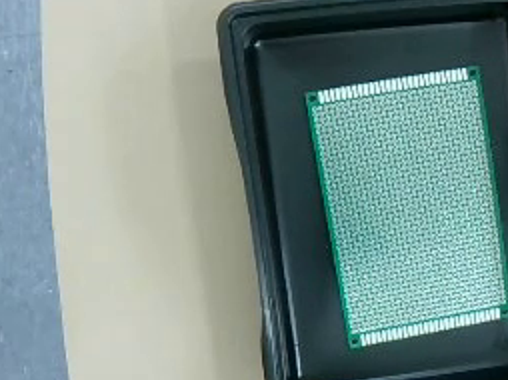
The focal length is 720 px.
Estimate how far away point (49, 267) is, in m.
1.20
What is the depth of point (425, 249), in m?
0.33
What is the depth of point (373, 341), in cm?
33.8
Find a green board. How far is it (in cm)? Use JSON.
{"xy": [399, 143], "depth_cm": 31.9}
